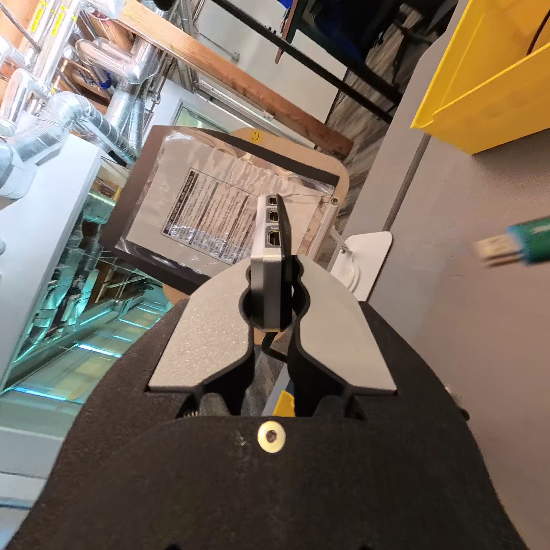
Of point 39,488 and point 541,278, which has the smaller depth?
point 541,278

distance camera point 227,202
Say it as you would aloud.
four hundred millimetres

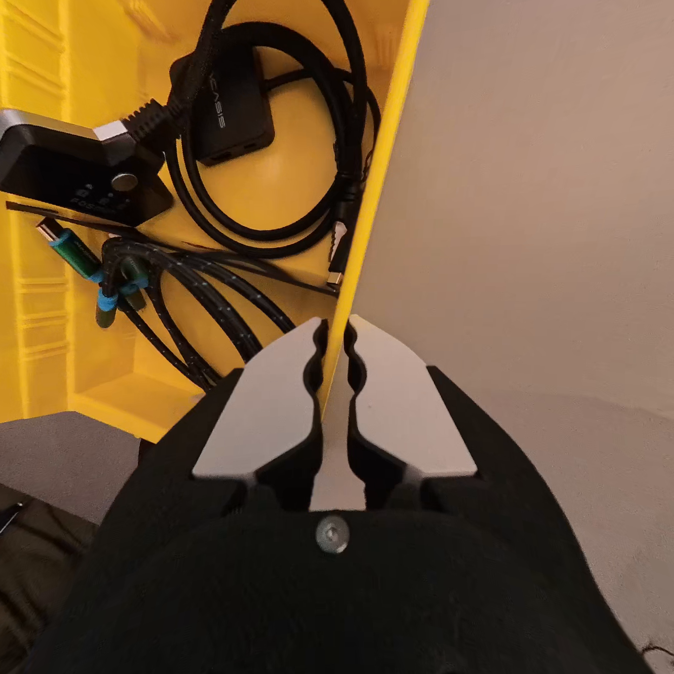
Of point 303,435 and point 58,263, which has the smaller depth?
point 303,435

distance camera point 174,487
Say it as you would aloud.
sixty-one millimetres

